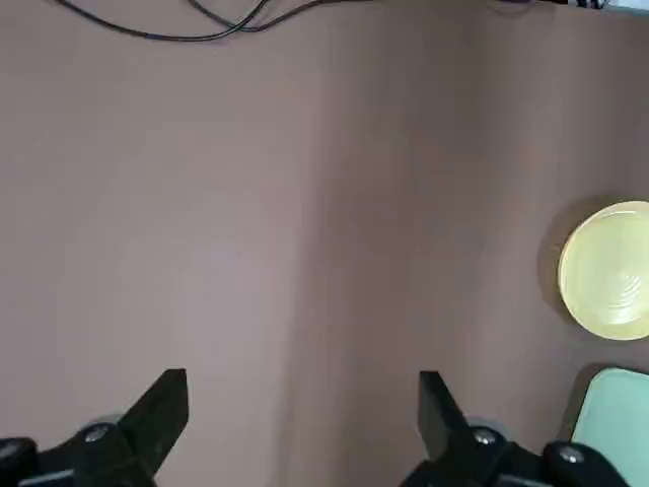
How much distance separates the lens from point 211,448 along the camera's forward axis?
21.54 inches

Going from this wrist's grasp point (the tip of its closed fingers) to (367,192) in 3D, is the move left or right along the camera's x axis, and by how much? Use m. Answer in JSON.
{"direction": "right", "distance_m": 0.062}

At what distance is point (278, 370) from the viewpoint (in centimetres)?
53.7

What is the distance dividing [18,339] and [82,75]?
0.357 m

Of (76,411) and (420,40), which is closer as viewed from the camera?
(420,40)

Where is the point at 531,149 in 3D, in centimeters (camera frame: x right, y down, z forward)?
(27.0, -13.0, 51.3)

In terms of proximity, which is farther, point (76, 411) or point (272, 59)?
point (76, 411)

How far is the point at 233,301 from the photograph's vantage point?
525 mm

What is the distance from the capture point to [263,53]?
49.3cm

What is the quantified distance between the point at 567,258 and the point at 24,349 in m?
0.735

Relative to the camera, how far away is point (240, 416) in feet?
1.781

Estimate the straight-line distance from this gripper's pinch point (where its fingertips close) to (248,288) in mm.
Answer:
379

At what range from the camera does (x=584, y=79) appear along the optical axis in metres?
0.505

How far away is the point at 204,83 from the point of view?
494 millimetres

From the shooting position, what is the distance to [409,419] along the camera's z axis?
54.9cm

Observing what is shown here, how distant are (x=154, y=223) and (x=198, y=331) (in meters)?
0.153

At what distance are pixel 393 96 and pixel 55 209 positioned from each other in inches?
18.13

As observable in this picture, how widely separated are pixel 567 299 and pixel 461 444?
1.701ft

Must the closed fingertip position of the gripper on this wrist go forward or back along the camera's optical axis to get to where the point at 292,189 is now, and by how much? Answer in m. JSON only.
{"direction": "forward", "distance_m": 0.355}

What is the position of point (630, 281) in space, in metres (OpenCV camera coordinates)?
(0.414, 0.044, 0.530)

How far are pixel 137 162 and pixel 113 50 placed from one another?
141 millimetres

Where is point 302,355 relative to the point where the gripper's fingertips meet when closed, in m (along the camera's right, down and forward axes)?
(-0.024, 0.094, 0.379)

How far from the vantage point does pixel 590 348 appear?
543 mm

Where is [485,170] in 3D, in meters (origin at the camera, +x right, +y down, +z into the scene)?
(0.209, -0.103, 0.514)
